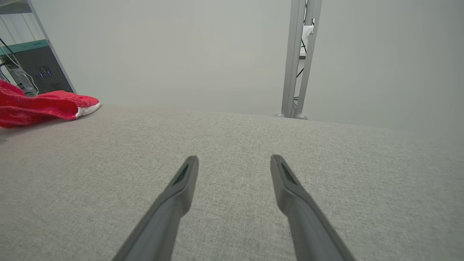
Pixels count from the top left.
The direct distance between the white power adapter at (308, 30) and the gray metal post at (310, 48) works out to 44 mm.
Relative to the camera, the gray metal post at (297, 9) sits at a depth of 446 mm.
